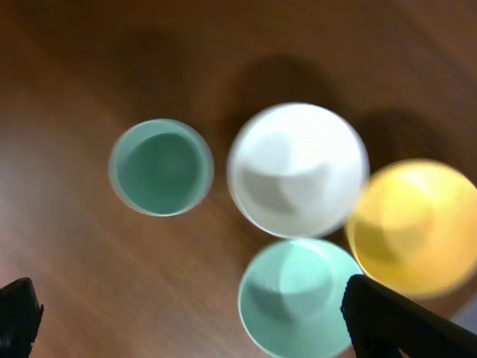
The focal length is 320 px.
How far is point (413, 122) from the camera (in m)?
0.319
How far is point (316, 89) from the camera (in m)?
0.321
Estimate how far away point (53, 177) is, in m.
0.343
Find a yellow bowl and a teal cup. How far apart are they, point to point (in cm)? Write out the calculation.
Yellow bowl: pixel (417, 225), depth ≈ 32.7 cm
Teal cup: pixel (161, 162), depth ≈ 33.6 cm
Gap across the image ≈ 27.1 cm
Depth gap = 33.6 - 32.7 = 0.9 cm
Total distance = √(gap across the image² + depth gap²) = √(27.1² + 0.9²) = 27.1 cm
